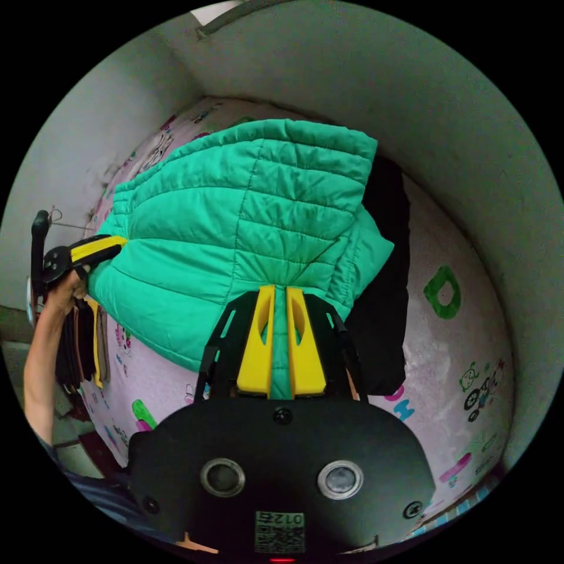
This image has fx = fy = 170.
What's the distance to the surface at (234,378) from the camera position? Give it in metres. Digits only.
0.06
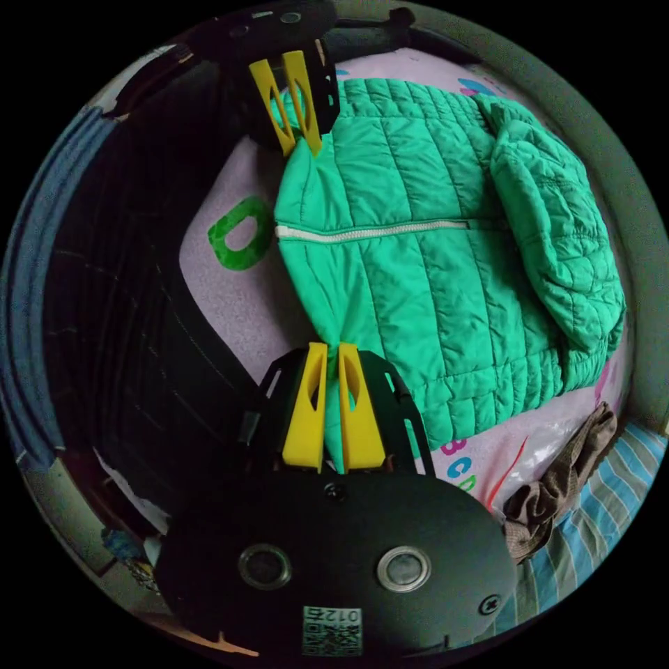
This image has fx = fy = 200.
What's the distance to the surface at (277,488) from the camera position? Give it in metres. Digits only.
0.04
